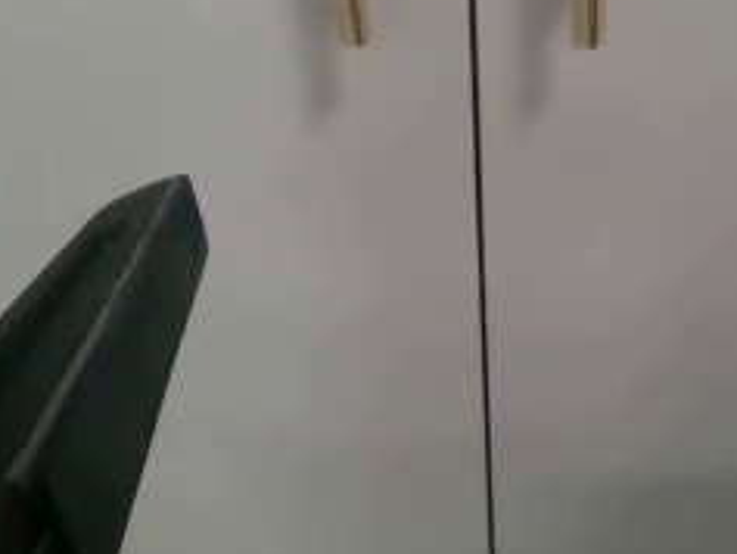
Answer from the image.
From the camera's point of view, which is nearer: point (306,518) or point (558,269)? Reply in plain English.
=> Comparing point (306,518) with point (558,269), the nearer to the camera is point (558,269).
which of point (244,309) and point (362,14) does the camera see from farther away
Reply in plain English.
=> When point (244,309) and point (362,14) are compared by camera distance, the farther is point (244,309).
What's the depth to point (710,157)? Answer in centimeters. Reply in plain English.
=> Along the camera's viewing axis, point (710,157) is 36.8 cm out.
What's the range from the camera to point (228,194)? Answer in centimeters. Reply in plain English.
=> The depth of point (228,194) is 40.5 cm.
